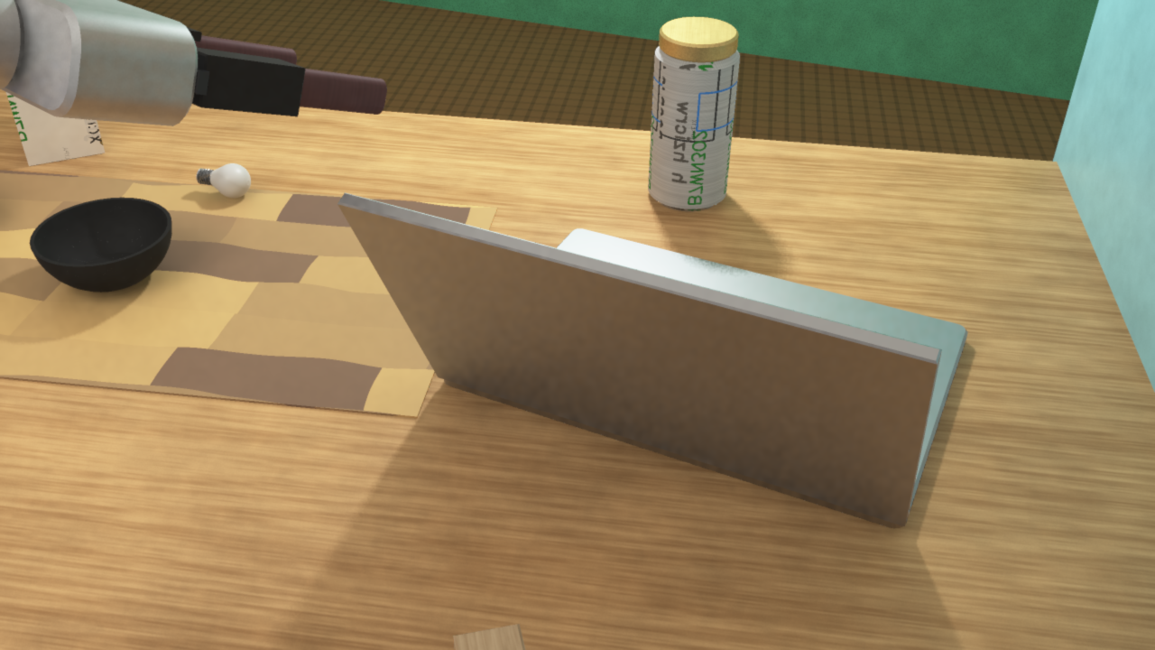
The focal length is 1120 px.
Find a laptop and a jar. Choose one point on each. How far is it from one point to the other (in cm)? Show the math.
Laptop: at (677, 354), depth ≈ 58.3 cm
Jar: at (693, 113), depth ≈ 90.0 cm
Gap across the image ≈ 19.0 cm
Depth gap = 90.0 − 58.3 = 31.7 cm
Total distance = √(gap across the image² + depth gap²) = √(19.0² + 31.7²) = 37.0 cm
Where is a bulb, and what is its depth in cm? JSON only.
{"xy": [226, 180], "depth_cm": 94.8}
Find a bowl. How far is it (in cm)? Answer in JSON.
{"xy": [104, 242], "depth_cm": 88.6}
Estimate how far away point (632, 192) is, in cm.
98.6
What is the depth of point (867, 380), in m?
0.53
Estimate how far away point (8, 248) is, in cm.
89.8
